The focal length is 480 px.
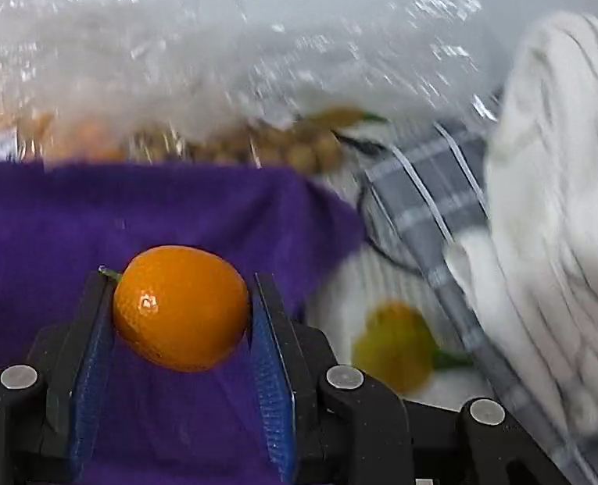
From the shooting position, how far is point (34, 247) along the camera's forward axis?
0.293 metres

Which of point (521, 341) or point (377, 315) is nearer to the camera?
point (521, 341)

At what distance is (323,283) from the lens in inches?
11.86

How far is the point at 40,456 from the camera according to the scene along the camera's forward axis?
0.209 ft

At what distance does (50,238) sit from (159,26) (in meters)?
0.172

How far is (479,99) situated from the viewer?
337 mm

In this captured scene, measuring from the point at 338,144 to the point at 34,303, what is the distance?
0.242m

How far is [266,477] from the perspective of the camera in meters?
0.188

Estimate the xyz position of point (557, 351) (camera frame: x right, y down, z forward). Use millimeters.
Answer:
(137, 60, 222)

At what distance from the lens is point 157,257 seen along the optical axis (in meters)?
0.108

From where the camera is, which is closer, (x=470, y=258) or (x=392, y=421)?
(x=392, y=421)

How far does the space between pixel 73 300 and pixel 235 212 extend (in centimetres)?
11.6

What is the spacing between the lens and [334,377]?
8.6 cm

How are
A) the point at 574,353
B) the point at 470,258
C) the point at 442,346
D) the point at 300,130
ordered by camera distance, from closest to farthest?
the point at 574,353
the point at 470,258
the point at 442,346
the point at 300,130

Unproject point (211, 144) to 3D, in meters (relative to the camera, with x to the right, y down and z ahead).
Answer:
(-0.061, -0.069, 0.331)

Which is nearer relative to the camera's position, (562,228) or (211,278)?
(211,278)

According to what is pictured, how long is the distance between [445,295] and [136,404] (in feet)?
0.580

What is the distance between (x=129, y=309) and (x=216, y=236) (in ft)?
0.656

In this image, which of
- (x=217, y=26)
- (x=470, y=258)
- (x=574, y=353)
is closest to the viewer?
(x=574, y=353)

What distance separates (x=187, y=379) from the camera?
24.6 cm

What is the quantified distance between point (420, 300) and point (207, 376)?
13.8cm

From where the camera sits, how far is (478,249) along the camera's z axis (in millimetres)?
256

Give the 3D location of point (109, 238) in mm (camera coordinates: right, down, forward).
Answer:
(-125, -1, 304)
